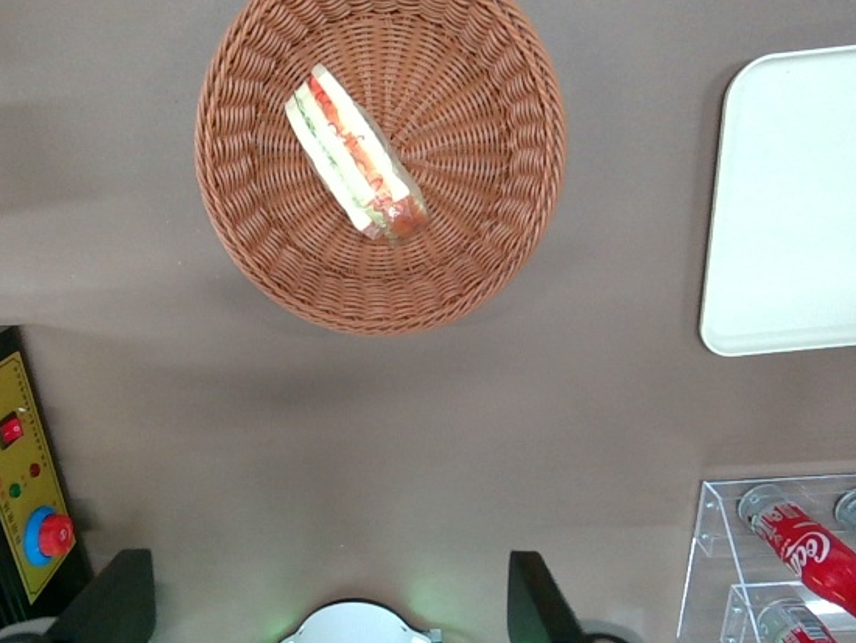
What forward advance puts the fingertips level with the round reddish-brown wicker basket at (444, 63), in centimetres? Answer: 36.9
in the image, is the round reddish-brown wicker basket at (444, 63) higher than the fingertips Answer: yes
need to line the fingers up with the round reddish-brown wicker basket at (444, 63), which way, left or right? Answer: right
